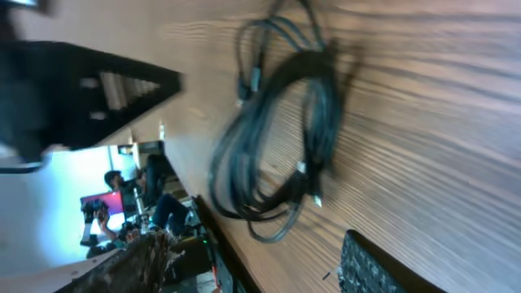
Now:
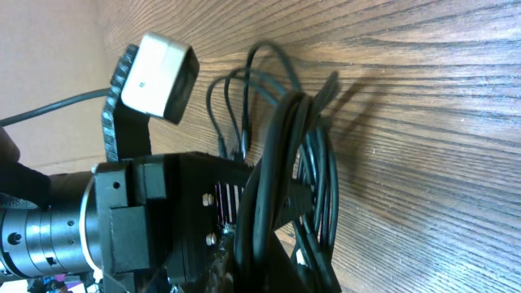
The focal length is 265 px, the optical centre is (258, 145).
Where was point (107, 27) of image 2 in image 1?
out of view
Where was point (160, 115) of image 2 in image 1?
moved
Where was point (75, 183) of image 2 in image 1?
moved
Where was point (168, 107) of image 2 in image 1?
moved
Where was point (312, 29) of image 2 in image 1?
out of view
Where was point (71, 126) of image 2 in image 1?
hidden
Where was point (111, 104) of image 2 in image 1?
moved
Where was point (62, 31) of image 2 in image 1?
out of view
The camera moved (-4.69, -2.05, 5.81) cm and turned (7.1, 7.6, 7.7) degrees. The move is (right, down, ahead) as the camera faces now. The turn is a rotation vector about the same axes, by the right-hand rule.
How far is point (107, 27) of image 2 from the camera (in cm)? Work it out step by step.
Match in image 1: out of view, so can't triangulate
Depth ≈ 64.3 cm
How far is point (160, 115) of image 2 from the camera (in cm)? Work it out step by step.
Match in image 1: it moved, so can't triangulate
Depth ≈ 14.1 cm
